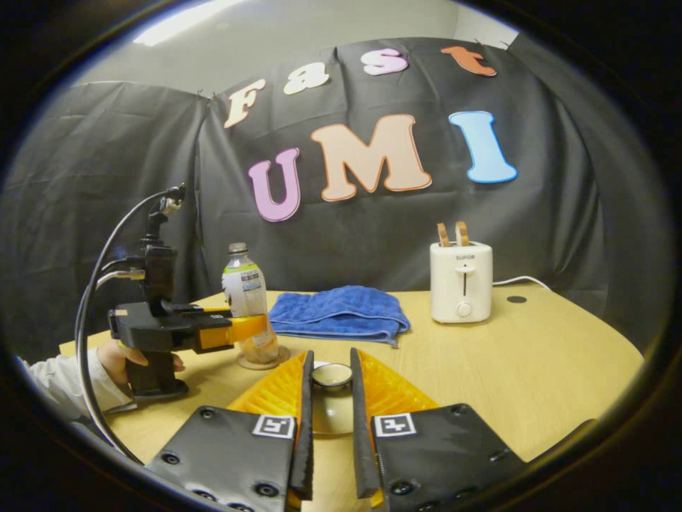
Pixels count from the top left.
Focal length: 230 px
the depth at the small round teacup lid at pixel column 330, row 376? Answer: 10.8 cm
the depth at point column 195, row 217? Answer: 99.6 cm
the depth at point column 215, row 328? Answer: 20.9 cm
the depth at point column 178, row 134? Answer: 92.3 cm
